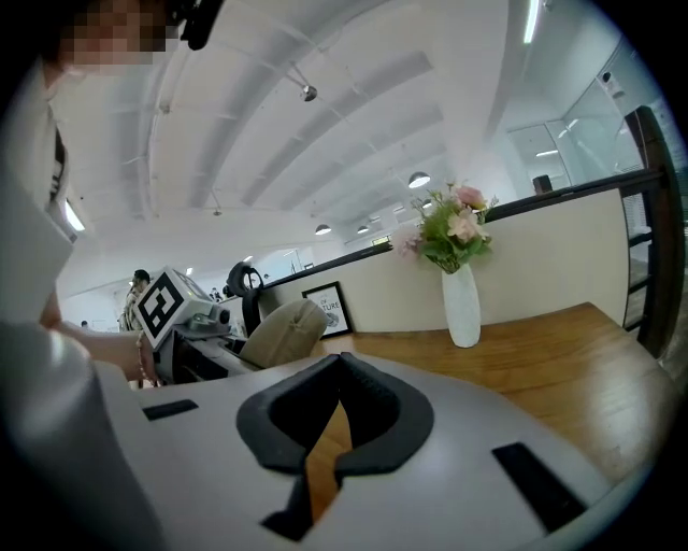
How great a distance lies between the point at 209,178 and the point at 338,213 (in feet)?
13.537

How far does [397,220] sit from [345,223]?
1.964 metres

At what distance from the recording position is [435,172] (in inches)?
154.88

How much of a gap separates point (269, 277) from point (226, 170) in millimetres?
3066

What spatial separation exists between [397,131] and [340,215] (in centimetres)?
339.2

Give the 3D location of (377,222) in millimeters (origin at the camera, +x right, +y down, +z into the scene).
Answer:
(1348, -1907, 5951)

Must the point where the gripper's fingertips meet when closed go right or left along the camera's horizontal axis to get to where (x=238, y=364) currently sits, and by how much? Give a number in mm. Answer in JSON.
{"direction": "left", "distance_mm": 81}

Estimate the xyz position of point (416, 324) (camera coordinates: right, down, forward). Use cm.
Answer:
(22.2, 15.7, 44.9)

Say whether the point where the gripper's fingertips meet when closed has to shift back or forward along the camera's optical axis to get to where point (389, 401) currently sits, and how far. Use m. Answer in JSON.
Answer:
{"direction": "back", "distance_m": 0.044}

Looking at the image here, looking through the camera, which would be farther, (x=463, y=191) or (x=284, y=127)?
(x=284, y=127)

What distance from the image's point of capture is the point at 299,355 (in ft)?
0.433

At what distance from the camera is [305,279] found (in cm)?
71.7

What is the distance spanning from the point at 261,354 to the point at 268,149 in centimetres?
388.3

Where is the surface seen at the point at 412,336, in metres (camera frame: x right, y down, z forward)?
(0.201, 0.184, 0.428)

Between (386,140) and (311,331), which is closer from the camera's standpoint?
(311,331)

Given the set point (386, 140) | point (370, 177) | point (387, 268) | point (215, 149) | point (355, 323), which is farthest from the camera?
point (370, 177)

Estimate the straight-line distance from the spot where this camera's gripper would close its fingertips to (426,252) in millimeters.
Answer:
243

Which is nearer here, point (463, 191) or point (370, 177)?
point (463, 191)

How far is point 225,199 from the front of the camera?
341.0cm

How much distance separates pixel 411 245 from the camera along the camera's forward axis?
0.268 m

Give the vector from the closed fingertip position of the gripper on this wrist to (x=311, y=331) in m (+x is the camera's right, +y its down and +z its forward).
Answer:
(-0.021, 0.000, 0.030)

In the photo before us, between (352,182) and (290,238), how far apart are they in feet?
8.323

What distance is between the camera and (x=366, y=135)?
2892 millimetres

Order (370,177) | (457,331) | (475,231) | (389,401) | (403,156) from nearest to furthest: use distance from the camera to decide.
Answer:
(389,401)
(475,231)
(457,331)
(403,156)
(370,177)

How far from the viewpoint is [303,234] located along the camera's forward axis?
5.207 metres

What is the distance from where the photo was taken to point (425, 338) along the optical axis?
392 millimetres

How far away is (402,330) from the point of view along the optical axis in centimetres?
47.7
